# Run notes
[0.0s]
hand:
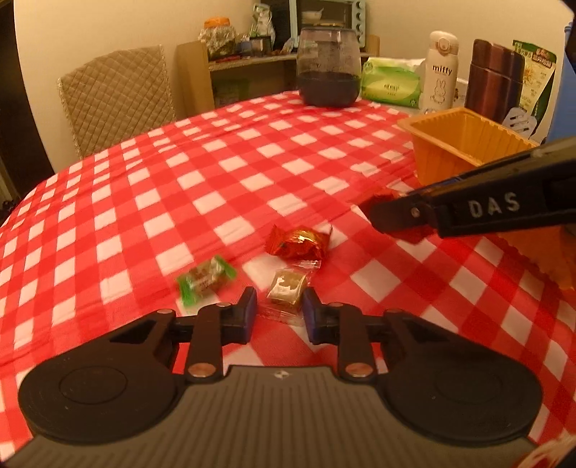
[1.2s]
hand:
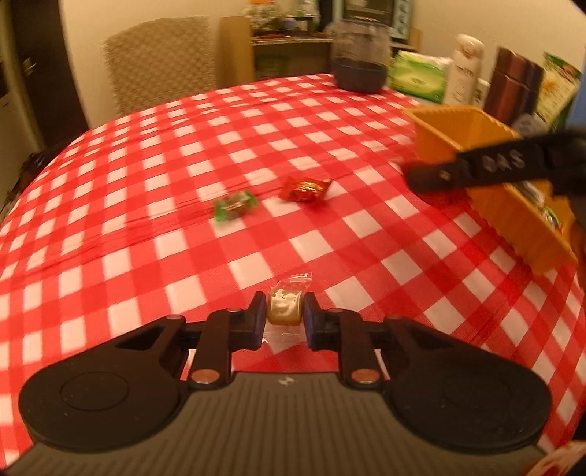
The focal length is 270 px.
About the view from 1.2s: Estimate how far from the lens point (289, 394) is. 2.2 inches.
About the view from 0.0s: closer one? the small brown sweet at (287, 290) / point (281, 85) The small brown sweet at (287, 290).
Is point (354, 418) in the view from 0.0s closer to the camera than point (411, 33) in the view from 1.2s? Yes.
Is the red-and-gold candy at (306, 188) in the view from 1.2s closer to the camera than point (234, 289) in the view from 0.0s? No.
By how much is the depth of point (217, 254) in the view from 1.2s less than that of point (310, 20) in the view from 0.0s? 28.0 inches.
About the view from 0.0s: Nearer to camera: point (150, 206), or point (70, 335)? Point (70, 335).
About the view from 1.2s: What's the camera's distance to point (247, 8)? 35.3 inches.
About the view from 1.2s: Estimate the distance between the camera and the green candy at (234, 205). 9.6 inches.
